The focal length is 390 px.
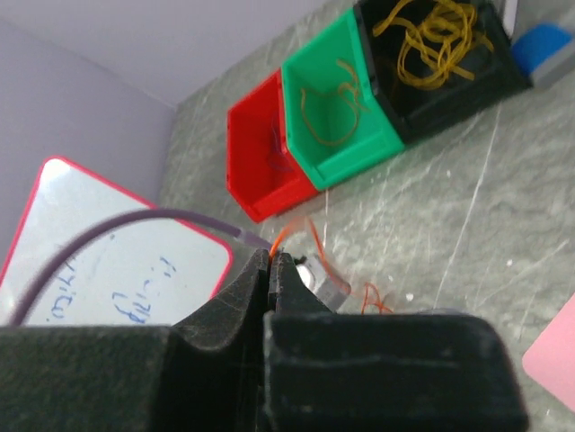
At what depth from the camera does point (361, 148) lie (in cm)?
43.6

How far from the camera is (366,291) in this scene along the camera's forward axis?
16.88 inches

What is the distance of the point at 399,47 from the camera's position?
17.99 inches

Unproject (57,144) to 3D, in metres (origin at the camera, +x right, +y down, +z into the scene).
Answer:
(-0.463, -0.144, 0.783)

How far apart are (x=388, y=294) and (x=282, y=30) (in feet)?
1.734

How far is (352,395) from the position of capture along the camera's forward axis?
3.0 cm

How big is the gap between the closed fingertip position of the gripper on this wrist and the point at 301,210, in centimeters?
39.3

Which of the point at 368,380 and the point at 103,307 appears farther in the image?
the point at 103,307

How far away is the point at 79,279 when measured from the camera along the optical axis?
578 millimetres

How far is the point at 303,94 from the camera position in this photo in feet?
1.703

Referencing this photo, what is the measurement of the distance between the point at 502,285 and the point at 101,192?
50.5cm

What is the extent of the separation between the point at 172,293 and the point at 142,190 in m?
0.399

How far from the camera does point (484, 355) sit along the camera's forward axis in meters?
0.032

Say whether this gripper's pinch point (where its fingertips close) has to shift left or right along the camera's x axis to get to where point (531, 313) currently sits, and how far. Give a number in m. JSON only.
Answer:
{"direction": "right", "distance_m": 0.203}

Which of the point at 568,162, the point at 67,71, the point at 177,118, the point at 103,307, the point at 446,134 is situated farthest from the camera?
the point at 177,118

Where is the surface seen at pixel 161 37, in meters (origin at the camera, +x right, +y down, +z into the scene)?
(-0.249, -0.352, 0.765)

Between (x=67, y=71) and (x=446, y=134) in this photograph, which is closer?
(x=446, y=134)

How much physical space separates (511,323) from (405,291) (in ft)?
0.331

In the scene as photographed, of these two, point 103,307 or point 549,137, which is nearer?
point 549,137

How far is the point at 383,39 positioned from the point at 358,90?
0.079 metres

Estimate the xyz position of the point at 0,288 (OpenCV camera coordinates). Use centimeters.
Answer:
(-43.5, 11.0, 58.8)

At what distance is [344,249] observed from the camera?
1.534ft

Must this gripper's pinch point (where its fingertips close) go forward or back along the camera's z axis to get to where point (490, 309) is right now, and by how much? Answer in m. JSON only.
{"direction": "forward", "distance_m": 0.185}

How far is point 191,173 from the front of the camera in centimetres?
81.0

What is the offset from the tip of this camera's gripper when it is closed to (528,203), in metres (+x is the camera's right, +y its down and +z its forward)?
(0.215, -0.029, 0.186)

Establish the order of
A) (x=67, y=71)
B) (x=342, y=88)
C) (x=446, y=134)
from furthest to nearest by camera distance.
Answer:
(x=67, y=71), (x=342, y=88), (x=446, y=134)

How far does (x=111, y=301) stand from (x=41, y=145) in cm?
38.8
